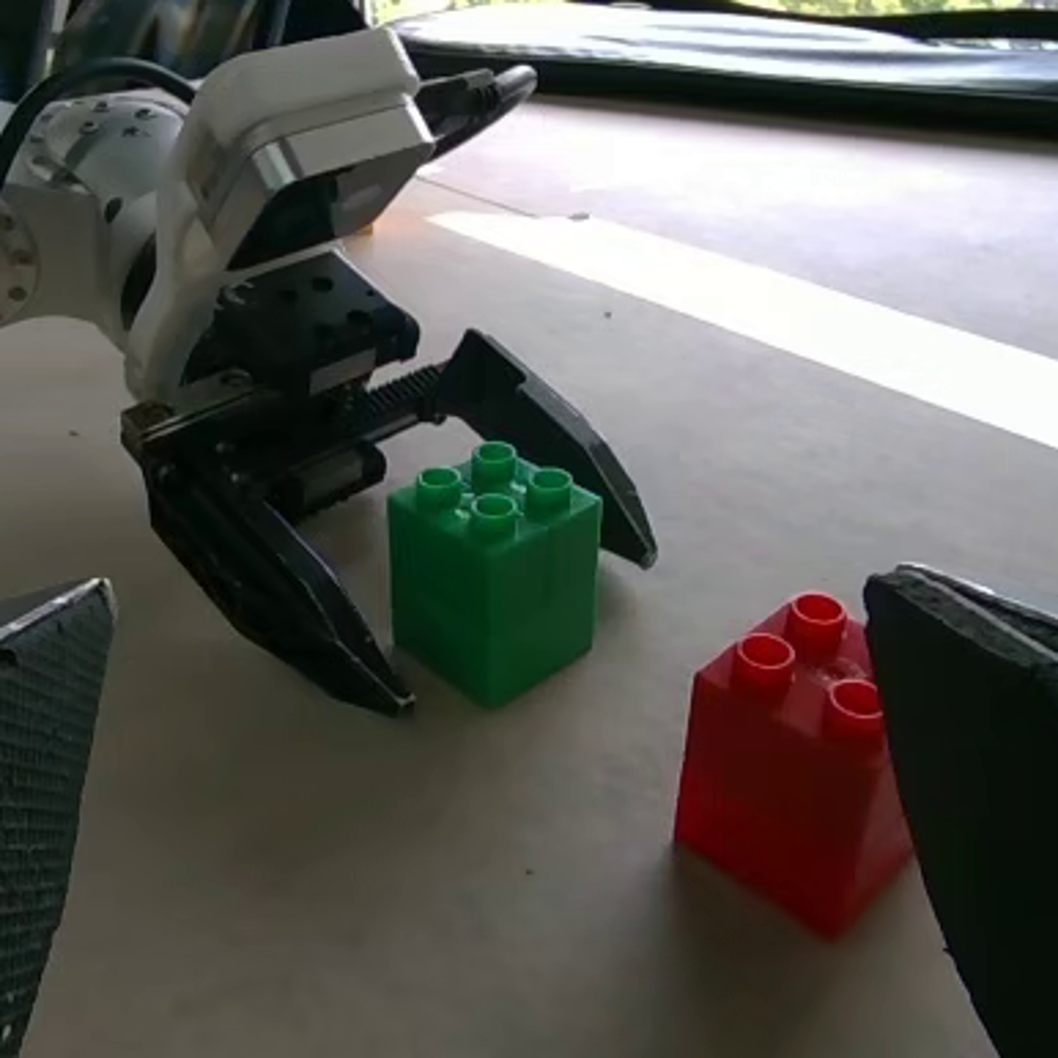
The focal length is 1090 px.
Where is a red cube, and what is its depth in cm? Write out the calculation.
Location: (801, 763)
Edges: (749, 635), (810, 927)
Size in the image = √((810 − 749)² + (927 − 635)²) = 298 px
Physical size ≈ 4.7 cm
Distance from the camera = focal length × physical size ÷ size in the image = 1090 × 4.7 ÷ 298 = 17.2 cm
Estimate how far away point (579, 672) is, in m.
0.226
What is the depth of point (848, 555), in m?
0.255
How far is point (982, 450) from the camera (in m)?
0.293
